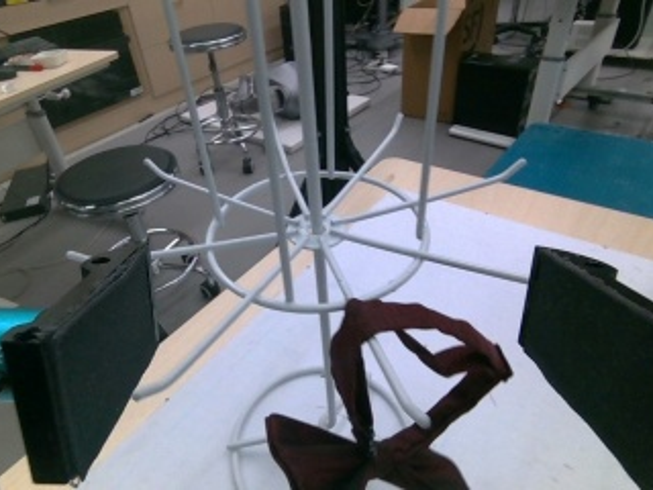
| pixel x=445, y=64 camera range | 7 feet. |
| measured depth of pixel x=166, y=86 | 9 feet. |
| measured depth of pixel x=282, y=99 | 7 feet. |
| pixel x=194, y=168 depth value | 7 feet. |
| depth to pixel x=17, y=174 | 7 feet. |
| pixel x=611, y=137 distance from viewpoint | 5 feet. |
| Distance (pixel x=445, y=64, pixel x=282, y=99) | 3 feet. |
